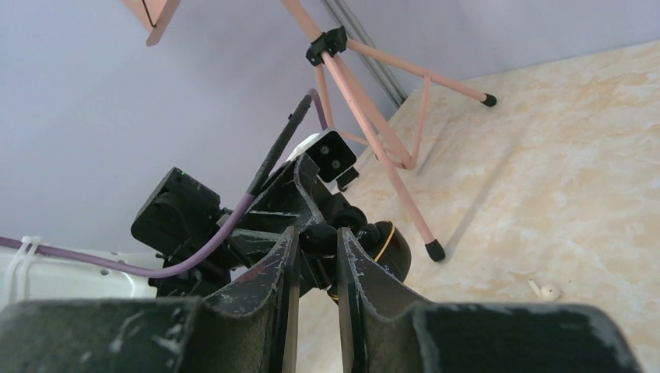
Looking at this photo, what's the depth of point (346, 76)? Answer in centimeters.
46.7 cm
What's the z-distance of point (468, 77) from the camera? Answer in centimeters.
71.5 cm
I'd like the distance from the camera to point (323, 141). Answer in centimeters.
32.0 cm
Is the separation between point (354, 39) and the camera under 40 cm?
no
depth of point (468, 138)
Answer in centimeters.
57.4 cm
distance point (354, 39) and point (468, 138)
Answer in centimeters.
39.8 cm
